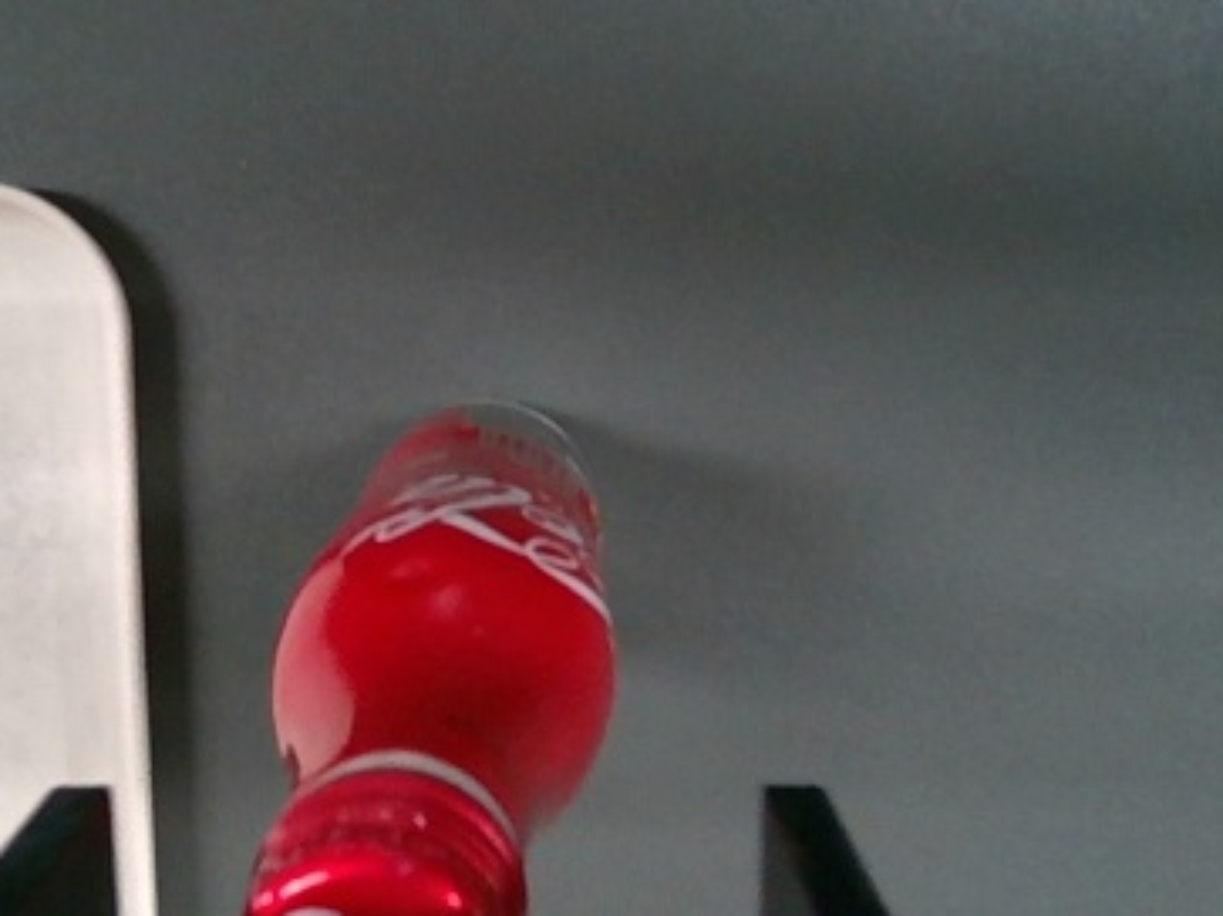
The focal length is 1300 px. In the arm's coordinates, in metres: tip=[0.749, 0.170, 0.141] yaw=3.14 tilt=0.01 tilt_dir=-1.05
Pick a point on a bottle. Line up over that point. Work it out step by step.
Bottle: at (439, 735)
Spot straight below the gripper: (422, 828)
Gap right in the picture ~ 0.003 m
Gap up in the picture ~ 0.018 m
Picture right, in the arm's axes = (cos(yaw), sin(yaw)) = (cos(3.14), sin(3.14)) = (-1.000, 0.002)
Picture up, in the arm's axes = (-sin(yaw), cos(yaw)) = (-0.002, -1.000)
Move = gap right * picture right + gap up * picture up = 0.003 * (-1.000, 0.002) + 0.018 * (-0.002, -1.000) = (-0.003, -0.018) m
Goal = tip + move = (0.749, 0.170) + (-0.003, -0.018) = (0.746, 0.152) m
Length of the move = sqrt((-0.003)**2 + (-0.018)**2) = 0.018 m
Lined up to begin with (within 0.02 m)? 0.018 < 0.02, so yes
